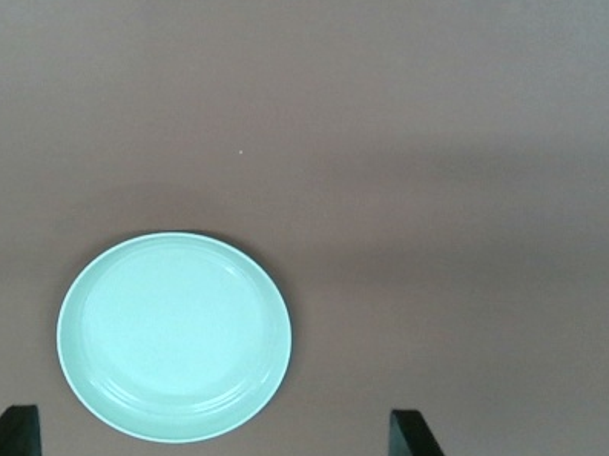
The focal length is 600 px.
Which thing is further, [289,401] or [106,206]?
[289,401]

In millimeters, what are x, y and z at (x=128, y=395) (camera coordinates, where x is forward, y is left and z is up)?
(525, 158, -149)

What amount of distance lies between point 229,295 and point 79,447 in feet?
0.695

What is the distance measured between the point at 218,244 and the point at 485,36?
10.61 inches

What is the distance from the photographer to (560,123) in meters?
0.504

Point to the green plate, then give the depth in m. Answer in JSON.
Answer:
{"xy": [174, 337], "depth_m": 0.520}

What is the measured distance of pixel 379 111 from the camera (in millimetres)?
484

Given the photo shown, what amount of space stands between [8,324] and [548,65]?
1.656 ft

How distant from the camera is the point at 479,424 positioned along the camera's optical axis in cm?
58.5

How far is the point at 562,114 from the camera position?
19.76 inches

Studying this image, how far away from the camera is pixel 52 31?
0.435 meters

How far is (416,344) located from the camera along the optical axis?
0.552 metres

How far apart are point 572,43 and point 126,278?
0.413 metres

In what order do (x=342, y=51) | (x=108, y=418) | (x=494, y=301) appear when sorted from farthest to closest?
(x=494, y=301) > (x=108, y=418) > (x=342, y=51)

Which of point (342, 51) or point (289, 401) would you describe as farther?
point (289, 401)

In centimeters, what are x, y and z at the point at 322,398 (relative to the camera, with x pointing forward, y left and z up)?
(56.0, -1.6, -15.8)

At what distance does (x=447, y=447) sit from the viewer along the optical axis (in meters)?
0.589

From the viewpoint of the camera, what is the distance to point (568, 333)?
0.565 m
